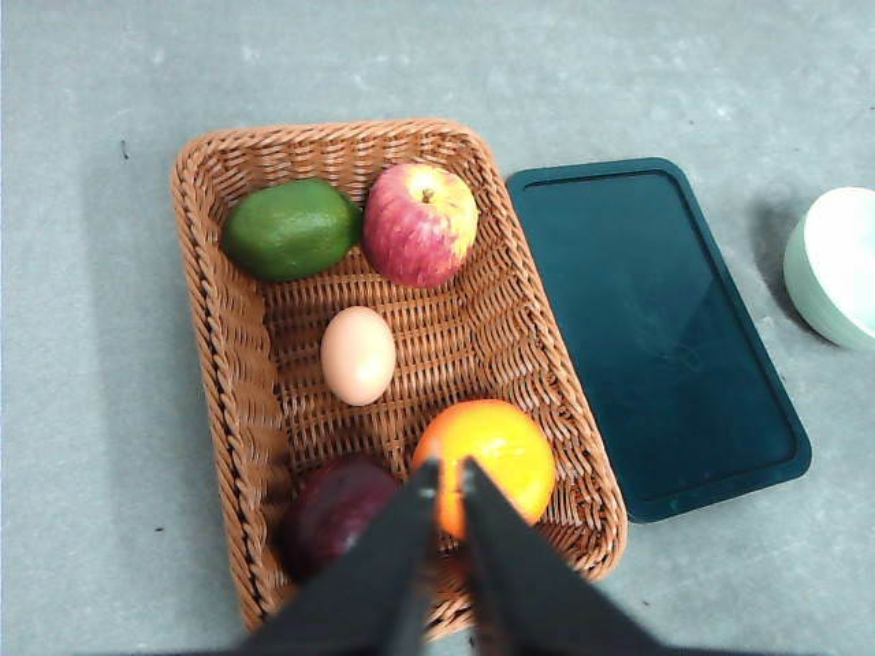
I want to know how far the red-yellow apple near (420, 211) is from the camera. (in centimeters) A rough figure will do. About 36 centimeters
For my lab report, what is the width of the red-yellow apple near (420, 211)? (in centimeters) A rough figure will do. About 7 centimeters
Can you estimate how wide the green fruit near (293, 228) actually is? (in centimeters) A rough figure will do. About 6 centimeters
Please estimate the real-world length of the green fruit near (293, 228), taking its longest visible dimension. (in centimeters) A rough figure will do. About 8 centimeters
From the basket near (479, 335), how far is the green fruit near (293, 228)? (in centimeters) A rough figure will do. About 14 centimeters
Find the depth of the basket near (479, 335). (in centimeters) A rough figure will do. About 41 centimeters
